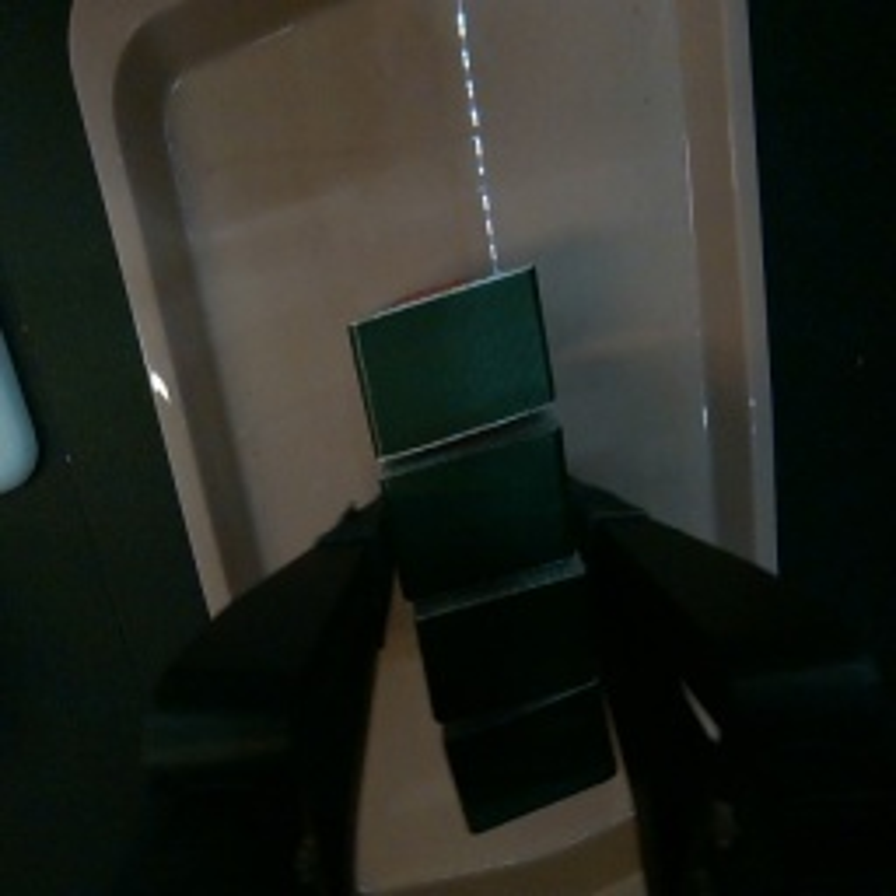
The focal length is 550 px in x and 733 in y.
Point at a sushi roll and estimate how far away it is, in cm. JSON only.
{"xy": [456, 369], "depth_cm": 10.9}
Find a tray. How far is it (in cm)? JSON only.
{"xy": [260, 211], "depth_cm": 14.1}
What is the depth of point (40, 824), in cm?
16.4
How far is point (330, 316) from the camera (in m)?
0.147
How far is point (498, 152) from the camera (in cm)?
14.4
